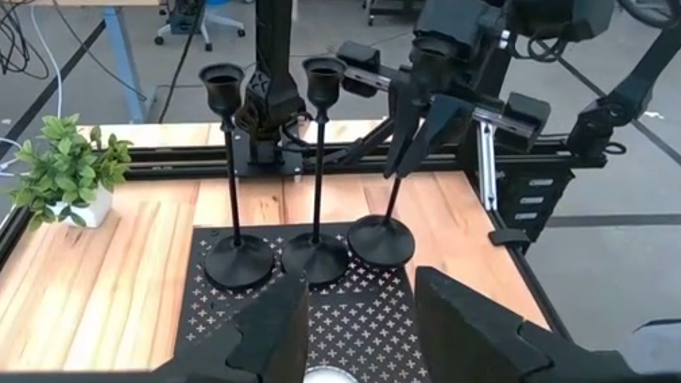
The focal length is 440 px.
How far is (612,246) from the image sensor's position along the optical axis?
6.342 feet

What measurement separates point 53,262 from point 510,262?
661mm

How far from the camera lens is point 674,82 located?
3.401 meters

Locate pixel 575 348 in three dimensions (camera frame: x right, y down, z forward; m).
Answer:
(0.035, 0.024, 0.065)

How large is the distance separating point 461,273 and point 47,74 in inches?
124.84

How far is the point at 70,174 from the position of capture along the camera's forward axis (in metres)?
0.562

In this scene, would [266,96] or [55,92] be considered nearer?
[266,96]

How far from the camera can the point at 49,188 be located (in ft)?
1.823

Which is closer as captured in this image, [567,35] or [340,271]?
[567,35]

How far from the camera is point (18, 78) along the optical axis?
283.9cm

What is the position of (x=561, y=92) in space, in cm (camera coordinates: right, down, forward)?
(153.4, -68.5, 311.0)

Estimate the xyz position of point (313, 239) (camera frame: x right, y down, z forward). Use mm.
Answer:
(-27, 49, 438)

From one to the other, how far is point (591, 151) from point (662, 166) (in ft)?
6.867

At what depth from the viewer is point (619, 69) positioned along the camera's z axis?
3460 millimetres

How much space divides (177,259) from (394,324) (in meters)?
0.360

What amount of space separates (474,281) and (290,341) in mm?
590

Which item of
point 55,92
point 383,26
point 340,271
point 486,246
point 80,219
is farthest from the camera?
point 383,26

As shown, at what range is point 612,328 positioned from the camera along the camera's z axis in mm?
1588

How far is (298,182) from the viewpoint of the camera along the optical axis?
76.5 cm

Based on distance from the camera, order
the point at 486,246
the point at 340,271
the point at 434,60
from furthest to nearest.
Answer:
the point at 486,246
the point at 340,271
the point at 434,60

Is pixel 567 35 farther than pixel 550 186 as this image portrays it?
No

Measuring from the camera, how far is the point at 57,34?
10.517ft

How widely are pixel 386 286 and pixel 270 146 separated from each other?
0.387 m
